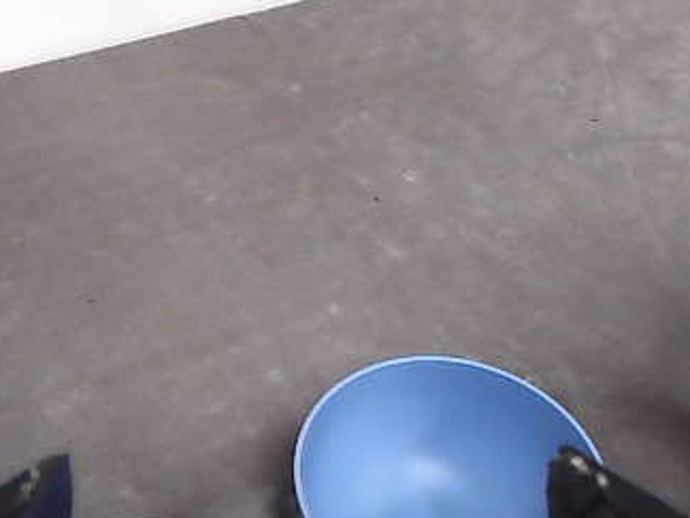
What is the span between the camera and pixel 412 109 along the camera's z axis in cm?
82.3

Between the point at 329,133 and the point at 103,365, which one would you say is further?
the point at 329,133

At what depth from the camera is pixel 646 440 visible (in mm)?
573

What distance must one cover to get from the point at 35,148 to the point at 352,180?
0.804ft

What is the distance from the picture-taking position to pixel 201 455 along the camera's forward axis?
1.766 ft

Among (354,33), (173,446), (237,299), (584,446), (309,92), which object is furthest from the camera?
(354,33)

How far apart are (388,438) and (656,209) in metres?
0.338

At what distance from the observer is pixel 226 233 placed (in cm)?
68.2

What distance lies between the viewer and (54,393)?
562mm

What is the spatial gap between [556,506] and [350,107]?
2.317ft

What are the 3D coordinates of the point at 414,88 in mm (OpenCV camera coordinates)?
(60, -148, 849)

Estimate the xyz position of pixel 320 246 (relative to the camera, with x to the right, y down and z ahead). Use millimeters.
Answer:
(-17, -9, 681)

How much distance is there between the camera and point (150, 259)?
25.84 inches

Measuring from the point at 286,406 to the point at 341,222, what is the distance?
0.179 meters

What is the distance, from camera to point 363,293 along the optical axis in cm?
64.9

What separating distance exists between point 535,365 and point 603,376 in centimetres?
4.2

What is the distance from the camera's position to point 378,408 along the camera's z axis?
1.678ft

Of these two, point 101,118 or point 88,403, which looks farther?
point 101,118

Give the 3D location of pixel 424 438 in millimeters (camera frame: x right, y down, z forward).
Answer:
(43, 98, 525)

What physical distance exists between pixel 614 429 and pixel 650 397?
39 mm

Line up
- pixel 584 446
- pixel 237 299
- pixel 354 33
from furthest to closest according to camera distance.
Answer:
pixel 354 33 → pixel 237 299 → pixel 584 446

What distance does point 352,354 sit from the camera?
606 millimetres

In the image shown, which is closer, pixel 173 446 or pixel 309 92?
pixel 173 446
